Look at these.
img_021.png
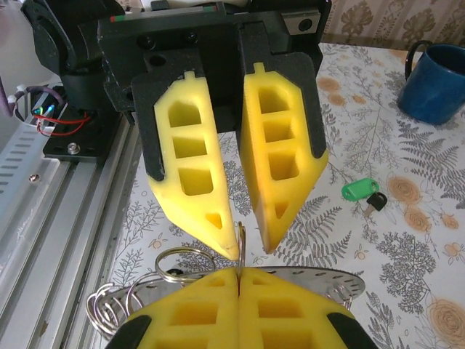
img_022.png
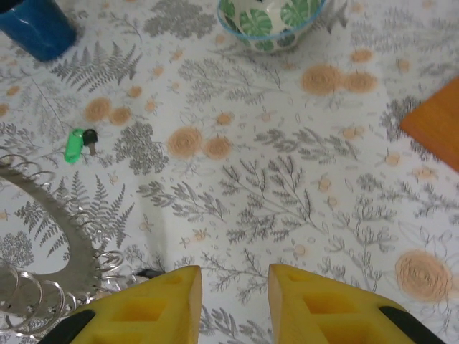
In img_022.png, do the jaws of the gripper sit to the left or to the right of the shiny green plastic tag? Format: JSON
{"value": "right"}

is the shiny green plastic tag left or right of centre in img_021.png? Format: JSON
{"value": "right"}

